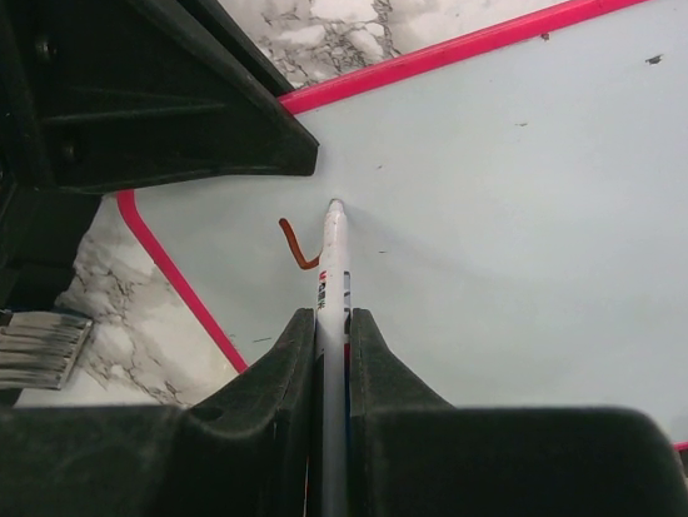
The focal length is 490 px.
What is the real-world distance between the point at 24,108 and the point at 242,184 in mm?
68

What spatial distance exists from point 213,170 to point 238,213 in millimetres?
28

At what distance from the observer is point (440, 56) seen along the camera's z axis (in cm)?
14.7

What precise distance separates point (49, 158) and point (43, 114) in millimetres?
13

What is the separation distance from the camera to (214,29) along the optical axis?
14.3 centimetres

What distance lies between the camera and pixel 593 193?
7.00 inches

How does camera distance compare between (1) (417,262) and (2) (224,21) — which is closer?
(2) (224,21)

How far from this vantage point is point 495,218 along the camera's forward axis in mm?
184

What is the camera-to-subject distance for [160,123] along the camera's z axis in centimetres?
14.6

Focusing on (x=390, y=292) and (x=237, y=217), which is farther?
(x=390, y=292)

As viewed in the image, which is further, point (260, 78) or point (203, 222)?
point (203, 222)

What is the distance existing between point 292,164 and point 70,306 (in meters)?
0.36

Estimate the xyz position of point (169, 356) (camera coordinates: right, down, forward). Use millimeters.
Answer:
(-144, 81, 409)

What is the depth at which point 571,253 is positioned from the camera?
195 millimetres

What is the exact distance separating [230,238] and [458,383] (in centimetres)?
15.1

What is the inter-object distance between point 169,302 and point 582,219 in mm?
334

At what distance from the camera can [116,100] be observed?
0.14 m

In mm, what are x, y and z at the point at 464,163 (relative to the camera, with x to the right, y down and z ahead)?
(42, -33, 170)

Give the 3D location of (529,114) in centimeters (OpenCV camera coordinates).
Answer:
(6.1, -4.7, 15.9)

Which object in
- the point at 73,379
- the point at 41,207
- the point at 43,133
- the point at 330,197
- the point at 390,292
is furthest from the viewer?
the point at 73,379

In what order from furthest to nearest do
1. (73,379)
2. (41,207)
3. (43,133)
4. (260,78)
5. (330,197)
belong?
(73,379) → (41,207) → (330,197) → (260,78) → (43,133)

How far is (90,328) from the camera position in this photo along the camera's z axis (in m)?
0.43

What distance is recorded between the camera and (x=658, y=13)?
138 mm
